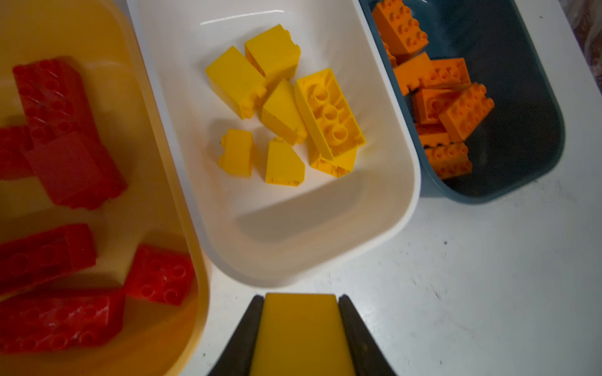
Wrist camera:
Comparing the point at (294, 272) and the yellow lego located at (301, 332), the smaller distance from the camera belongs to the yellow lego located at (301, 332).
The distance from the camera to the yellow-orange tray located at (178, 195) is 0.13 m.
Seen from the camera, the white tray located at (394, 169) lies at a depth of 0.18 m.
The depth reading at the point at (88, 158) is 0.15 m.
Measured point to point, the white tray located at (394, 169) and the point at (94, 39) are 0.25 m apart.
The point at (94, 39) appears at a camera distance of 0.16 m.
